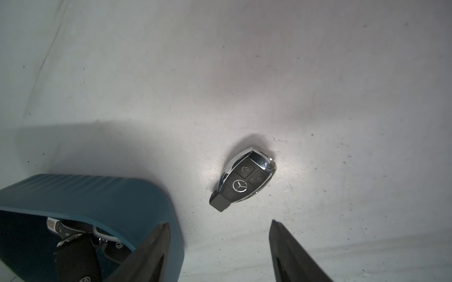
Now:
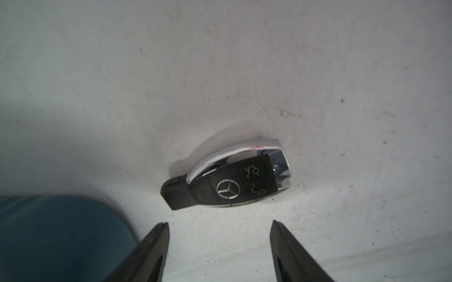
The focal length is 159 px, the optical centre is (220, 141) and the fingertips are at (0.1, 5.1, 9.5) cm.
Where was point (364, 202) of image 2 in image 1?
[336, 204]
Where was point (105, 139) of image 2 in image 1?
[166, 146]
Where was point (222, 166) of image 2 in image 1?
[234, 169]
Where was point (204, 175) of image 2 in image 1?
[226, 179]
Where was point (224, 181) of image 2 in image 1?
[236, 180]
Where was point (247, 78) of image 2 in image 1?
[253, 118]
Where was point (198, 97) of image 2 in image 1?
[224, 127]
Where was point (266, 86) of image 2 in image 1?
[264, 123]
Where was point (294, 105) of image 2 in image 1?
[282, 135]
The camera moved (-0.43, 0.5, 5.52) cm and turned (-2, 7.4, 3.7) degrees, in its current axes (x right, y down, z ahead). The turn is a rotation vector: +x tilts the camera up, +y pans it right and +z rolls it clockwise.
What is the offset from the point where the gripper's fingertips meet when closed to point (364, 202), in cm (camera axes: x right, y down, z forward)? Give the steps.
Same point in image 1: (336, 204)
Lens distortion: small
Without the rotation = (336, 204) rotated by (2, -7.4, -3.7) degrees = (309, 187)
Shift in x = 309 - 364 = -55 px
Pixels from centre = 309 - 220 = 89 px
Depth = (focal length * move right - pixels from centre * move ahead) / shift = (159 * (-0.43) - 89 * 5.52) / (-55) = (-68.37 - 491.28) / (-55) = -559.65 / (-55) = 10.2 cm
Right of the camera: about 9.3 cm
Down from the camera: about 3.7 cm
Offset = (right, down, depth) - fingertips = (9.3, 3.7, 10.2) - (0.1, 5.1, 9.5) = (9.2, -1.4, 0.7) cm
Is that point where the fingertips would close? no
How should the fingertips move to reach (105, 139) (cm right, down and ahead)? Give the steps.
Same point in image 1: (166, 146)
Lens distortion: small
Without the rotation = (166, 146) rotated by (2, -7.4, -3.7) degrees = (142, 145)
Shift in x = 142 - 105 = 37 px
Pixels from centre = 142 - 220 = -78 px
Depth = (focal length * move right - pixels from centre * move ahead) / shift = (159 * (-0.43) - (-78) * 5.52) / 37 = (-68.37 - (-430.56)) / 37 = 362.19 / 37 = 9.8 cm
Right of the camera = (x - centre x) * depth / focal length = (105 - 220) * 9.8 / 159 = -7.1 cm
Down from the camera = (y - centre y) * depth / focal length = (139 - 141) * 9.8 / 159 = -0.1 cm
Offset = (right, down, depth) - fingertips = (-7.1, -0.1, 9.8) - (0.1, 5.1, 9.5) = (-7.2, -5.2, 0.3) cm
Is that point where the fingertips would close? no
